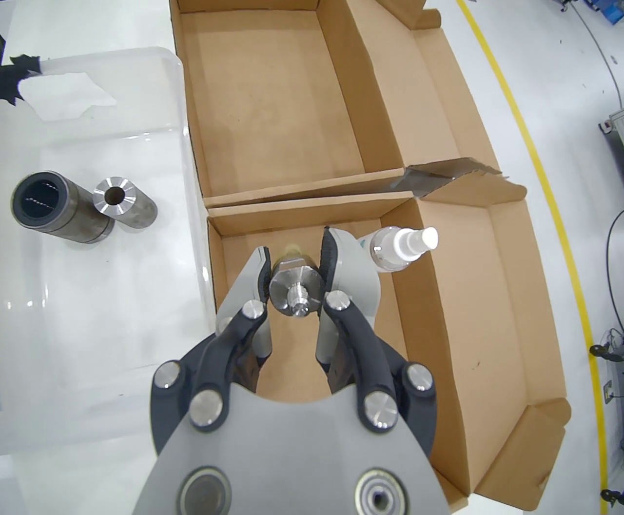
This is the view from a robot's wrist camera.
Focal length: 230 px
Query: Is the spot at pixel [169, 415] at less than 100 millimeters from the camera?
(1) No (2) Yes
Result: 2
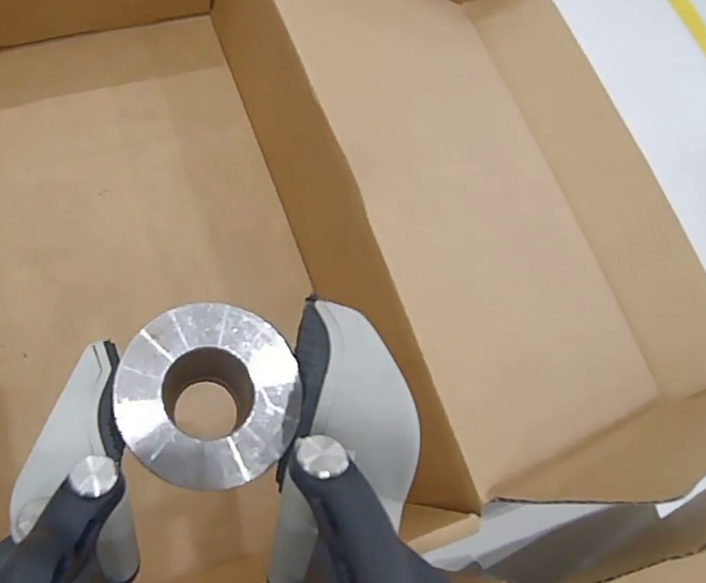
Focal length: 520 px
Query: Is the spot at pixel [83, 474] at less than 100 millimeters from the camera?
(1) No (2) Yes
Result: 2
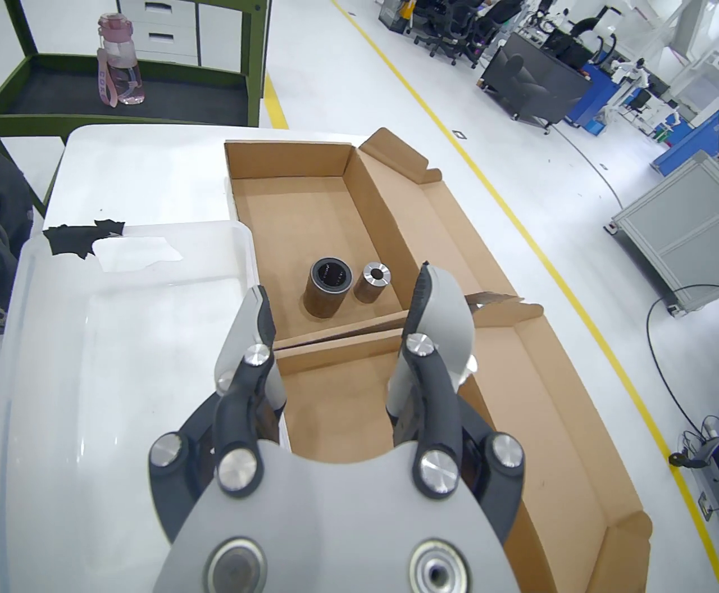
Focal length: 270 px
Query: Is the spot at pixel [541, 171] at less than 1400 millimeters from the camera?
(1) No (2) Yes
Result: 1
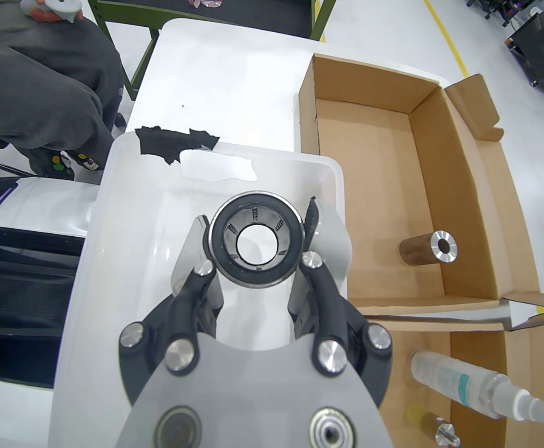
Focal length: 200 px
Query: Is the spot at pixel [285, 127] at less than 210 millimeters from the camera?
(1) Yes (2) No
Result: 2
